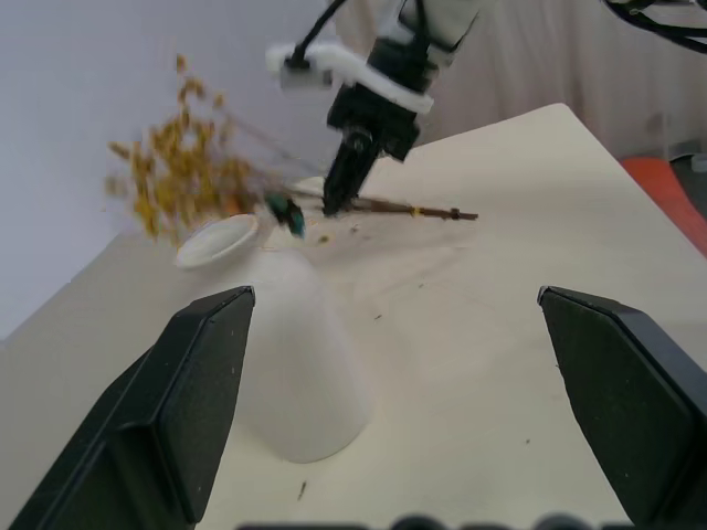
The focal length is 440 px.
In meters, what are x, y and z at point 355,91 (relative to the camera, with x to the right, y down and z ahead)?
(0.001, -0.124, 0.303)

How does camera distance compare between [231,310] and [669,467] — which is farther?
[231,310]

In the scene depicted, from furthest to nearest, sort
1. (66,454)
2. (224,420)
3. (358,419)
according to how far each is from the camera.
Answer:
(358,419) → (224,420) → (66,454)

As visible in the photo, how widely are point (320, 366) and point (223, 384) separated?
0.529ft

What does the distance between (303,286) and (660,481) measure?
0.186m

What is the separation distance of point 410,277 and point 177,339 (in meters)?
0.323

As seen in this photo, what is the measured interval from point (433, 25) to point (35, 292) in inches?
26.96

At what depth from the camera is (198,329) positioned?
2.99 inches

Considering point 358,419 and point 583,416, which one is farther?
point 358,419

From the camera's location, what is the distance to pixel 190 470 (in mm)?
68

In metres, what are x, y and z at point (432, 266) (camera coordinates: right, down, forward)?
(0.070, -0.001, 0.387)

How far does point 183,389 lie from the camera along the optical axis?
66 mm

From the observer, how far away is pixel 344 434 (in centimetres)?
26.2

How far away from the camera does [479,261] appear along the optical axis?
36.9 cm

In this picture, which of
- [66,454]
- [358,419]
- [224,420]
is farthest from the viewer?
[358,419]

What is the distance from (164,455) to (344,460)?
0.712 feet

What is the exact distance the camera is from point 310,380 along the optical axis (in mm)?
239

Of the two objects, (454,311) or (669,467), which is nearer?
(669,467)

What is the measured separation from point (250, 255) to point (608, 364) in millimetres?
175

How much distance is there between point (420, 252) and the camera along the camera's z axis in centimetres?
41.2

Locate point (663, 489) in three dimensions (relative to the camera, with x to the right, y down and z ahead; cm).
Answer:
(4.6, 3.3, 6.4)

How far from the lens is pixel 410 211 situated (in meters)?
0.484

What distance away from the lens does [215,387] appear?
7.9 cm
